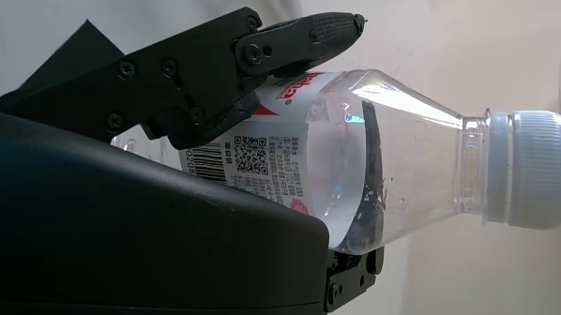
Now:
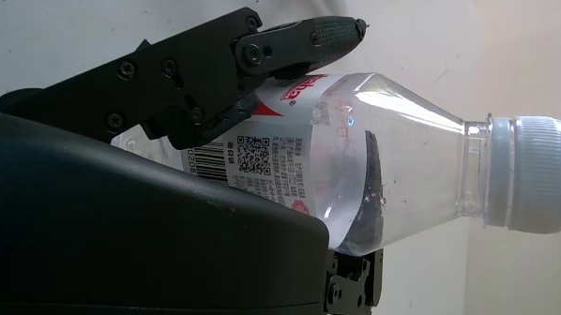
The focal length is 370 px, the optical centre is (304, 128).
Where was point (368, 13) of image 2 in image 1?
[321, 8]
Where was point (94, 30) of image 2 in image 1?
[35, 10]
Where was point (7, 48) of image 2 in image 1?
out of view
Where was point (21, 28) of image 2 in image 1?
out of view
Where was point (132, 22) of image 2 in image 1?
[76, 5]
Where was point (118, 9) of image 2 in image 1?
out of view
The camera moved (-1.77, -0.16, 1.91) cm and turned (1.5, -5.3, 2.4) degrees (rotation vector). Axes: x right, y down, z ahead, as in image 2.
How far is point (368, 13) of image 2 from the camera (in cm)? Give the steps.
In image 1: (321, 8)
Lens distortion: small
Corrected for the turn = (321, 8) rotated by (-1.5, 5.3, -2.4) degrees = (350, 16)
Shift in x = 350 - 368 = -18 px
Pixels from centre = 350 - 304 = 46 px
Depth = (focal length * move right - pixels from centre * move ahead) / shift = (370 * (-1.77) - 46 * 1.91) / (-18) = (-654.9 - 87.86) / (-18) = -742.76 / (-18) = 41.3 cm
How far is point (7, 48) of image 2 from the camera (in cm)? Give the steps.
In image 1: out of view, so can't triangulate
Estimated depth ~ 14.7 cm
